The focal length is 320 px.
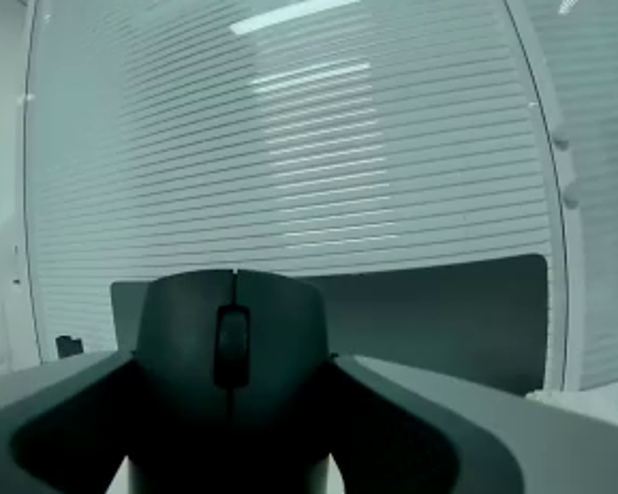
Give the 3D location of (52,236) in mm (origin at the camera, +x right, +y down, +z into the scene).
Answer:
(-664, -10, 678)

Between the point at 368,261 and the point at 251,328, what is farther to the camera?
the point at 368,261

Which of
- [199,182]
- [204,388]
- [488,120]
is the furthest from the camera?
[199,182]

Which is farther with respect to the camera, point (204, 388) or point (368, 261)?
point (368, 261)

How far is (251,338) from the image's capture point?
0.320ft

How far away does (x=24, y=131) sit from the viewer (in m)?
0.679

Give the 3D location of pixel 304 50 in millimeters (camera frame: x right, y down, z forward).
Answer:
(4, -351, 520)

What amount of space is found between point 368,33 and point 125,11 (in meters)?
0.603

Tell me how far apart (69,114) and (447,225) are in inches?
35.18

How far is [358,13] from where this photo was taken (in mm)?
496

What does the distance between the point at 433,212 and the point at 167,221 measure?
1.590ft

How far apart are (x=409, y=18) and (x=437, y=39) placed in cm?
6.2

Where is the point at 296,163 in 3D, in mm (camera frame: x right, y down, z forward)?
(-19, -142, 543)

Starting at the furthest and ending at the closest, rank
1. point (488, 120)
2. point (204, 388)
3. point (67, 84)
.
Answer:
point (67, 84) > point (488, 120) > point (204, 388)

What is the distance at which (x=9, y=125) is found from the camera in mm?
1468

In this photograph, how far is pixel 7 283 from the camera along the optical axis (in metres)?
1.509

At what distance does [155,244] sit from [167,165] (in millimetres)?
167

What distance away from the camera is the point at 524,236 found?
1.593 feet

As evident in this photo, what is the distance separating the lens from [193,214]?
58.8 centimetres

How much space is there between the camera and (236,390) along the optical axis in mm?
95

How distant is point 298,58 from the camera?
52.3cm

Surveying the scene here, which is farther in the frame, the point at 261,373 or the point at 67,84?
the point at 67,84

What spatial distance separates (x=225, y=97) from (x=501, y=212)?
517mm
